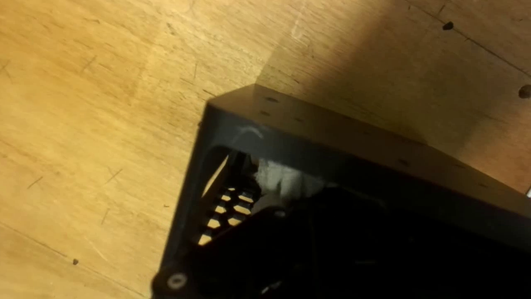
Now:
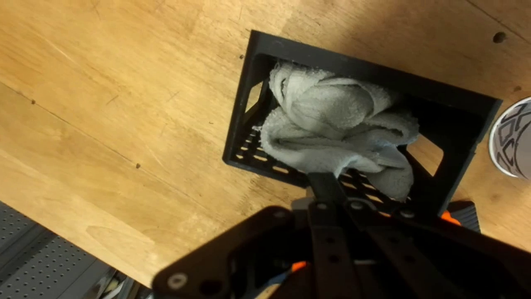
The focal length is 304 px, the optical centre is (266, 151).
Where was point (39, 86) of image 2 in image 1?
out of view
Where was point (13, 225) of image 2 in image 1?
out of view
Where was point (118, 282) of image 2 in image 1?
out of view
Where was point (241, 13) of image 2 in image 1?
[196, 70]
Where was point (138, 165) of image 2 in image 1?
[76, 261]
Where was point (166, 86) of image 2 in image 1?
[104, 163]
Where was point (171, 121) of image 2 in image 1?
[115, 205]
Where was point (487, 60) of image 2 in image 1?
[513, 119]
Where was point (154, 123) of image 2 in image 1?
[93, 208]
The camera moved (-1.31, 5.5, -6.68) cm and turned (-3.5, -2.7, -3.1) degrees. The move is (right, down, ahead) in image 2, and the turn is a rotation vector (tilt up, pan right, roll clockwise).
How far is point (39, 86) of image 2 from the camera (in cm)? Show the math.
Match in image 1: out of view, so can't triangulate
Depth by eye ≈ 33.4 cm
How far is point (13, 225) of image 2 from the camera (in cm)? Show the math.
Match in image 1: out of view, so can't triangulate
Depth by eye ≈ 83.4 cm
